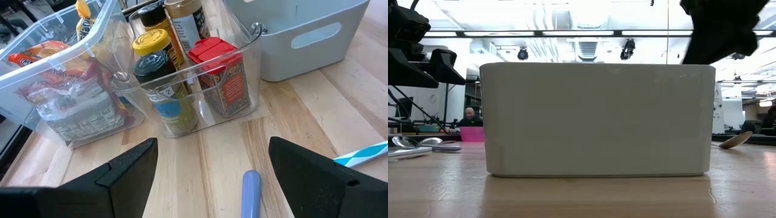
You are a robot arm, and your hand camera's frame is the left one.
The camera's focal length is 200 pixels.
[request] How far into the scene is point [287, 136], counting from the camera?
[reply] 8.7 in.
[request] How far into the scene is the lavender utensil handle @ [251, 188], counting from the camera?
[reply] 7.4 in.
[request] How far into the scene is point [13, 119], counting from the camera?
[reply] 10.2 in.
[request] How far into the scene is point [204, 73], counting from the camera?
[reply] 7.7 in.
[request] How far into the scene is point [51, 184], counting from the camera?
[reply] 11.2 in.
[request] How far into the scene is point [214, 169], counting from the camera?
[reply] 8.8 in.
